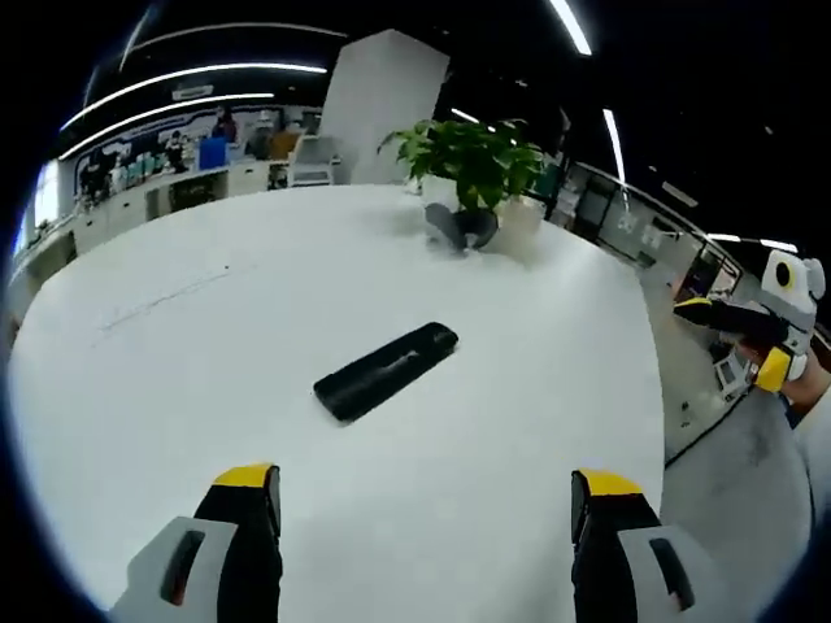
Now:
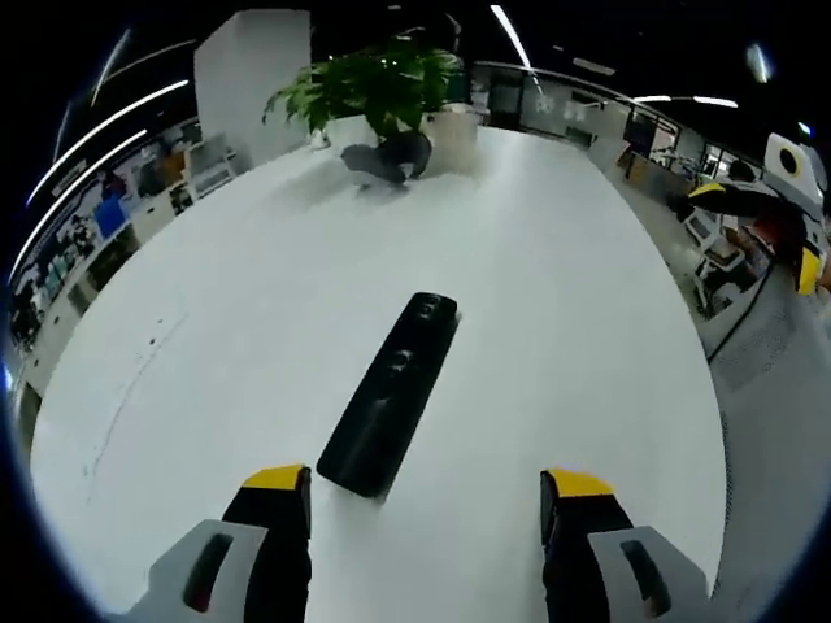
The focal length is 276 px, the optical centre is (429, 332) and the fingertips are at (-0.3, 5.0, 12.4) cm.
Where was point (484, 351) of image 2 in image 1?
[464, 377]
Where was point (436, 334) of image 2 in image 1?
[434, 351]
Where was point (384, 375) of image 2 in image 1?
[391, 356]
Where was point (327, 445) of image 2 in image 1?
[328, 376]
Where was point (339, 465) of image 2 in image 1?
[331, 392]
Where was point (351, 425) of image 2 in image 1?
[350, 374]
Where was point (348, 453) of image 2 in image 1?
[340, 389]
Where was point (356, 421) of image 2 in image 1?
[355, 373]
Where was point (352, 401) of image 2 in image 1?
[359, 361]
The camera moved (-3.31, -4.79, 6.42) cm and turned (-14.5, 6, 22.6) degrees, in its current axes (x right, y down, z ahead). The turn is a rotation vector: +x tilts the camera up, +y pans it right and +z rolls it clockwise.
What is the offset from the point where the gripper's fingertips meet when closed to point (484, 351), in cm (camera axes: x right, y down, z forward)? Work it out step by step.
Match in image 1: (464, 377)
Lens distortion: small
Without the rotation = (464, 377) rotated by (14.5, -6, -22.6) degrees = (436, 297)
Shift in y = 297 - 351 = -54 px
Pixels from centre = 297 - 332 = -35 px
Depth = (focal length * move down - pixels from centre * move ahead) / shift = (276 * (-4.79) - (-35) * 6.42) / (-54) = (-1322.04 - (-224.7)) / (-54) = -1097.34 / (-54) = 20.3 cm
Right of the camera = (x - centre x) * depth / focal length = (484 - 429) * 20.3 / 276 = 4.0 cm
Down from the camera = (y - centre y) * depth / focal length = (351 - 332) * 20.3 / 276 = 1.4 cm
Offset = (right, down, depth) - fingertips = (4.0, 1.4, 20.3) - (-0.3, 5.0, 12.4) = (4.3, -3.6, 7.9) cm
If I closed now, would that point be between the fingertips? no
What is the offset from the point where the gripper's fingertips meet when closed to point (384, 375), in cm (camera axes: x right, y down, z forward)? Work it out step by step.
Match in image 1: (391, 356)
Lens distortion: small
Without the rotation = (391, 356) rotated by (14.5, -6, -22.6) degrees = (360, 306)
Shift in y = 306 - 375 = -69 px
Pixels from centre = 306 - 332 = -26 px
Depth = (focal length * move down - pixels from centre * move ahead) / shift = (276 * (-4.79) - (-26) * 6.42) / (-69) = (-1322.04 - (-166.92)) / (-69) = -1155.12 / (-69) = 16.7 cm
Right of the camera = (x - centre x) * depth / focal length = (384 - 429) * 16.7 / 276 = -2.7 cm
Down from the camera = (y - centre y) * depth / focal length = (375 - 332) * 16.7 / 276 = 2.6 cm
Offset = (right, down, depth) - fingertips = (-2.7, 2.6, 16.7) - (-0.3, 5.0, 12.4) = (-2.4, -2.4, 4.3) cm
If I closed now, would that point be between the fingertips? no
